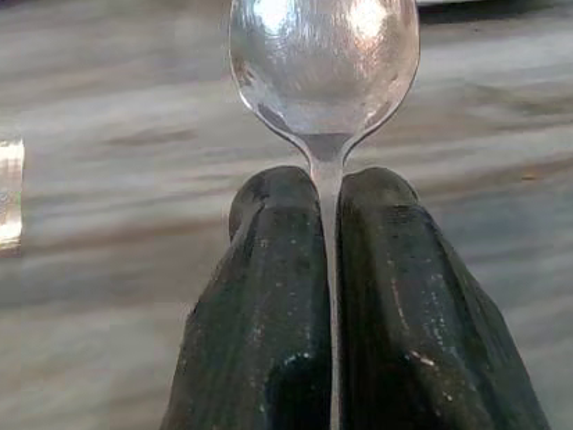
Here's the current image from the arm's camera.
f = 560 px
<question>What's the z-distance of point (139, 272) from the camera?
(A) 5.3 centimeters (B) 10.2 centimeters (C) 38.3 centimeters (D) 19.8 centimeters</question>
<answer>(D)</answer>
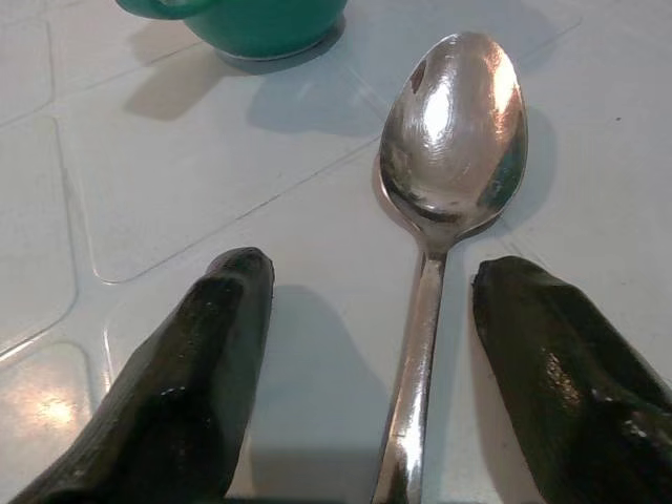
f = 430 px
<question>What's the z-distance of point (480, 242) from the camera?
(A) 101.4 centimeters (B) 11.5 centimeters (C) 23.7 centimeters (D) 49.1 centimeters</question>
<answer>(B)</answer>
